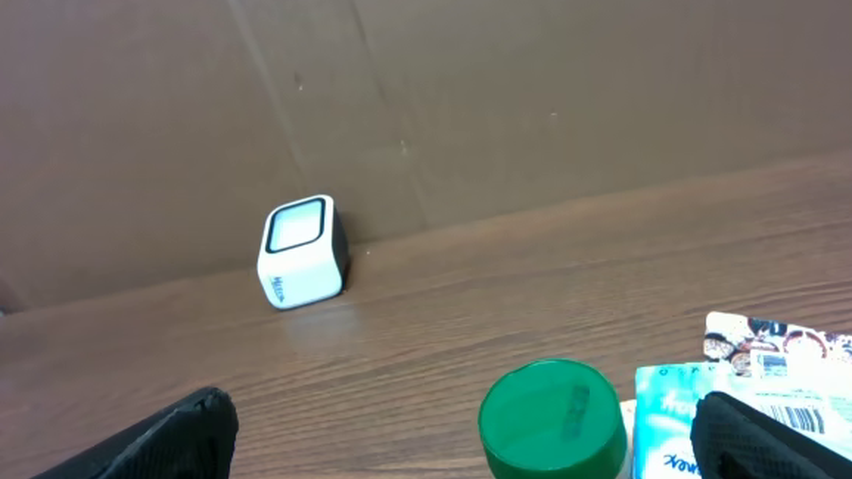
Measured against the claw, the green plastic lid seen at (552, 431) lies right.
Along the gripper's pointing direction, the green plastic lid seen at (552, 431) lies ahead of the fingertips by 0.08 m.
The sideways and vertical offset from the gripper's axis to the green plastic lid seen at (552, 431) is 0.04 m to the right and 0.09 m down.
